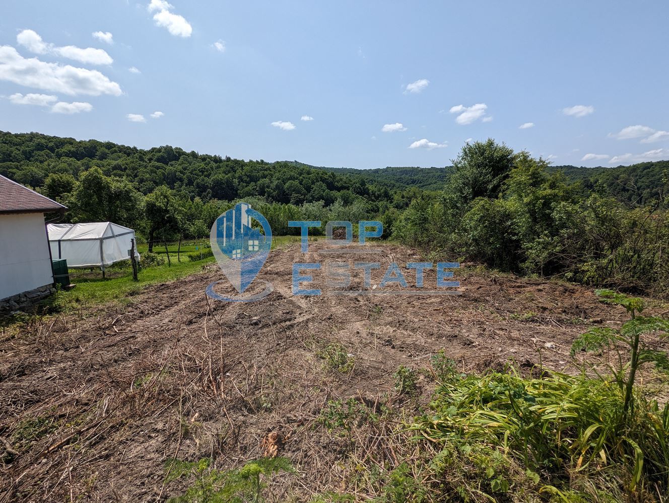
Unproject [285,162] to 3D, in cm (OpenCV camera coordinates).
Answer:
(-1163, -2105, 6341)

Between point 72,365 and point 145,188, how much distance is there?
44.0 meters

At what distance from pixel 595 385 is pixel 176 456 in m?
3.36

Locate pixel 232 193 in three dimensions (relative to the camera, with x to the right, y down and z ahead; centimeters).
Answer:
(-1829, -1048, 4825)

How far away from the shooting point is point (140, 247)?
894 inches

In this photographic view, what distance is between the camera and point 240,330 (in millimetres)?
4742

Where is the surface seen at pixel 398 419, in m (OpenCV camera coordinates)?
(0.60, 1.58, 2.52)

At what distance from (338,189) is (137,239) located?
35.6m

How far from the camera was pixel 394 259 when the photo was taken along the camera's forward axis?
1106 centimetres

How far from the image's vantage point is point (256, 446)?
7.78 feet

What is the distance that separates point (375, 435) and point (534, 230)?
838cm

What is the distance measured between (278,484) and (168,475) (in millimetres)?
899

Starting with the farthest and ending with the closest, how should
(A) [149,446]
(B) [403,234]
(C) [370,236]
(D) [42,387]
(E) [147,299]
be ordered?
(C) [370,236]
(B) [403,234]
(E) [147,299]
(D) [42,387]
(A) [149,446]

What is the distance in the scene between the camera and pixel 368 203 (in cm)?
3841

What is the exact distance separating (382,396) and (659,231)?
285 inches

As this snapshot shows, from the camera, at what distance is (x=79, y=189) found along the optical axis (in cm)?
1686

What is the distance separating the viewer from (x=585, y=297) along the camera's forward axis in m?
5.56

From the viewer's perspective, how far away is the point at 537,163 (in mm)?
9453

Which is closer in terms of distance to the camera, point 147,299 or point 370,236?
point 147,299

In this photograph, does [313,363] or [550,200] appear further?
[550,200]

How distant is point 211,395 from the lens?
304 cm

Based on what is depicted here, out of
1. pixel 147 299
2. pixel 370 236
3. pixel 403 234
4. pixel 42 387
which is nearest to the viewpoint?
pixel 42 387

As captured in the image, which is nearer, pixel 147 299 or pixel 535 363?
pixel 535 363
